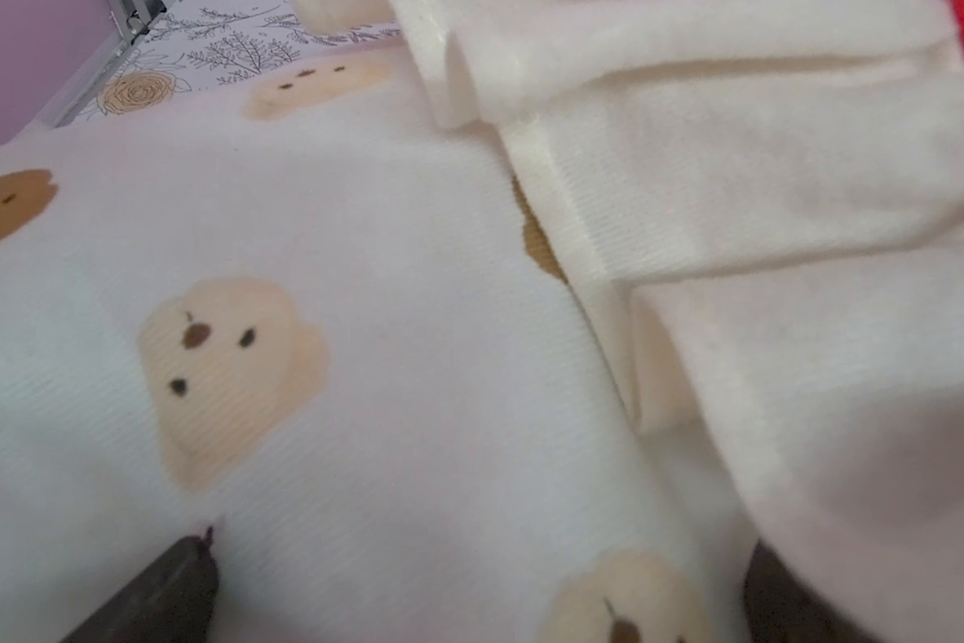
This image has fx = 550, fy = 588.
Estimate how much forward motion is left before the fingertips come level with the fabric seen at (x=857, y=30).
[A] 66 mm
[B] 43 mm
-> B
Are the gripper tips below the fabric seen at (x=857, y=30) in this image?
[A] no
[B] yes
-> B
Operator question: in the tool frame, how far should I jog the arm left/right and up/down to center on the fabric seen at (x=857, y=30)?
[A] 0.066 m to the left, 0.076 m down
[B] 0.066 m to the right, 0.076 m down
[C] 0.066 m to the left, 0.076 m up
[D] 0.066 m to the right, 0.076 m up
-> D
